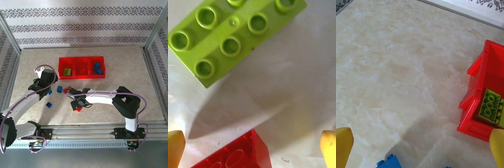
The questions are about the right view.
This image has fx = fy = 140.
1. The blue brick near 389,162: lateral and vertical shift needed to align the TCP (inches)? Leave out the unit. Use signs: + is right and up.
[-1.8, -4.4]
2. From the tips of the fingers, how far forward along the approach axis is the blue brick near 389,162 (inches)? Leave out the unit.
2.2
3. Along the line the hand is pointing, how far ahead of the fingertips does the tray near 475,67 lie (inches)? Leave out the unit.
8.2
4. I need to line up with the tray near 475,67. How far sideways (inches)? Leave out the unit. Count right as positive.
4.5
